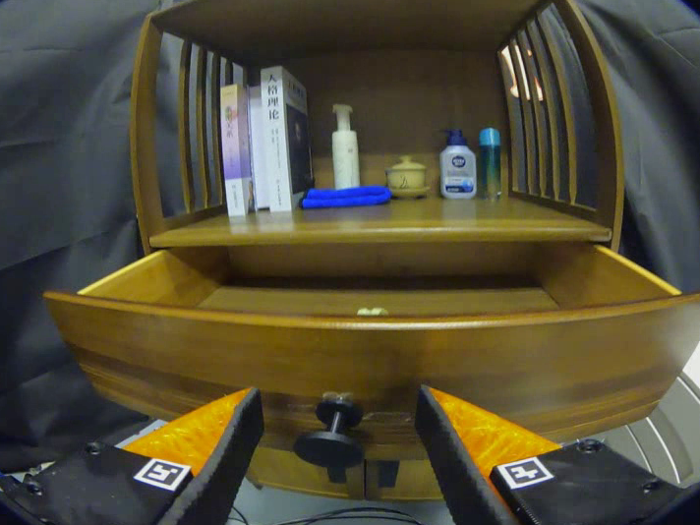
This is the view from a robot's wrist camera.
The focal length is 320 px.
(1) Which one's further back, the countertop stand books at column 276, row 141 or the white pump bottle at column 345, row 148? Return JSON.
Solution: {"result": "white pump bottle"}
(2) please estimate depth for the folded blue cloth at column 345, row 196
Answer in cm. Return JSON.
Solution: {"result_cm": 46.5}
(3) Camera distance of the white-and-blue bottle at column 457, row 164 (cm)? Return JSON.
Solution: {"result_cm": 49.4}
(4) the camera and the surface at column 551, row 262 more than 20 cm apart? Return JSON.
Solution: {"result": true}
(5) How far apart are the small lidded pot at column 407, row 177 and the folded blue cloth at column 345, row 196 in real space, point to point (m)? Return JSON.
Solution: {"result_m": 0.122}
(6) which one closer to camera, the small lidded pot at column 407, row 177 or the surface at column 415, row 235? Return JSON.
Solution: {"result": "surface at column 415, row 235"}
